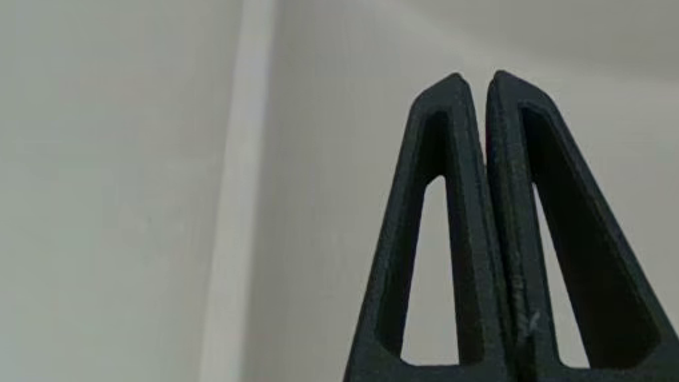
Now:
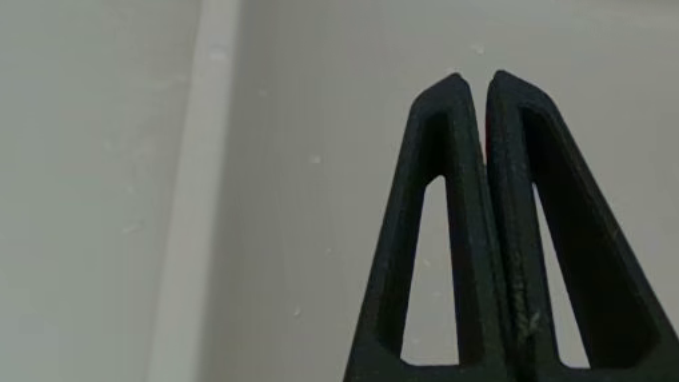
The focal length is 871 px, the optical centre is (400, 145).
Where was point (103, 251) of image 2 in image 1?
[140, 326]
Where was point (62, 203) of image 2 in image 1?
[102, 281]
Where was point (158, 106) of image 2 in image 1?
[189, 188]
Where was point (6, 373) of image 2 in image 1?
out of view
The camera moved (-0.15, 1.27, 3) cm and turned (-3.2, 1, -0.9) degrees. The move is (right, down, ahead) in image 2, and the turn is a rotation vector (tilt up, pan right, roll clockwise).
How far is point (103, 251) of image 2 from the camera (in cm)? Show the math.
Same point in image 1: (140, 326)
Lens distortion: small
Corrected for the turn = (140, 326) rotated by (3.2, -1, 0.9) degrees = (124, 272)
Parallax in x = 124 - 103 = 21 px
Pixels from centre = 124 - 400 = -276 px
Depth = (focal length · move right - pixels from centre · move ahead) / parallax = (871 · (-0.15) - (-276) · 3) / 21 = (-130.65 - (-828)) / 21 = 697.35 / 21 = 33.2 cm
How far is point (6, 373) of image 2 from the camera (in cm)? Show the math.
Same point in image 1: out of view, so can't triangulate
Estimated depth ≈ 30.4 cm
